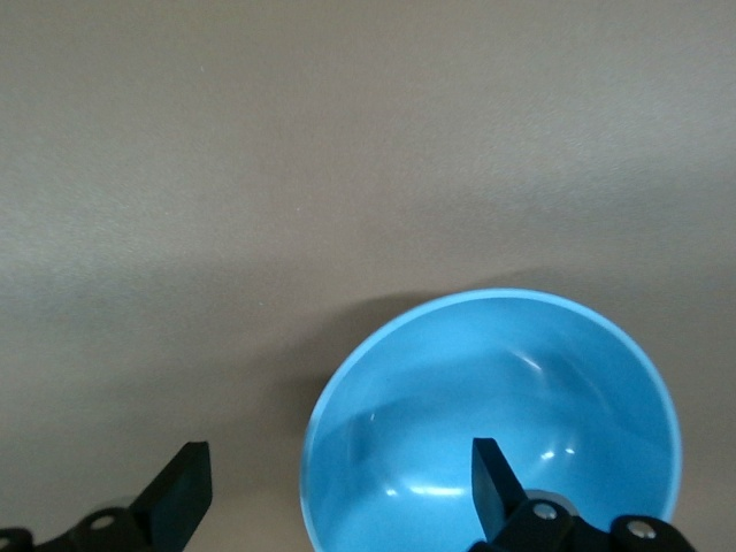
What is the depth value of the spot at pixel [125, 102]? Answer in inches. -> Roughly 7.4in
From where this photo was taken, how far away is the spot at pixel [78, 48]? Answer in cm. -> Roughly 18.4cm
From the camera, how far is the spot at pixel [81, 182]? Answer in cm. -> Roughly 19.0cm
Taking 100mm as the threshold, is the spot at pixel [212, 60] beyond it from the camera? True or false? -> True
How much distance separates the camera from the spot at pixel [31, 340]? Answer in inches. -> Roughly 7.8in
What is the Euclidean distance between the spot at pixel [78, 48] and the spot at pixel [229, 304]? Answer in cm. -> Roughly 12.3cm
